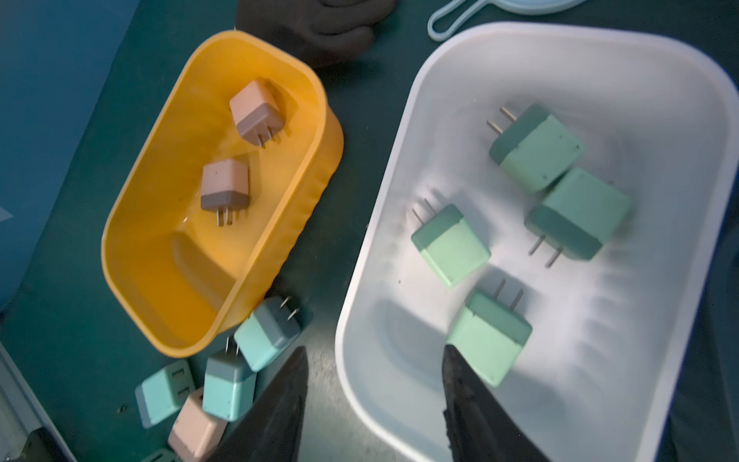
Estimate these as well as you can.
Input: In the camera view, is neither 'the gripper is right of the green plug' nor 'the green plug is left of the gripper' false?
1) no 2) yes
Output: 1
Input: Which side of the photo is the green plug not on, right or left?
1) right 2) left
Output: 2
